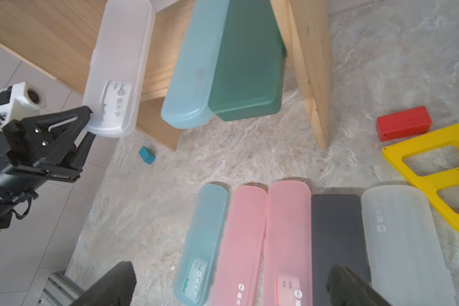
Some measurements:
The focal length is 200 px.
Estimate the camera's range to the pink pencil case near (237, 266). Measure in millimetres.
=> 370 mm
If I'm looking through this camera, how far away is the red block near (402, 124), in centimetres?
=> 30.4 cm
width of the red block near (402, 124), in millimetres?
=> 36 mm
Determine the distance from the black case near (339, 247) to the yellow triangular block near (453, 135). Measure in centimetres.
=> 21.2 cm
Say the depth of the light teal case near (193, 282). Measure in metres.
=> 0.397 m
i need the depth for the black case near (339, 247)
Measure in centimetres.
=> 29.6 cm
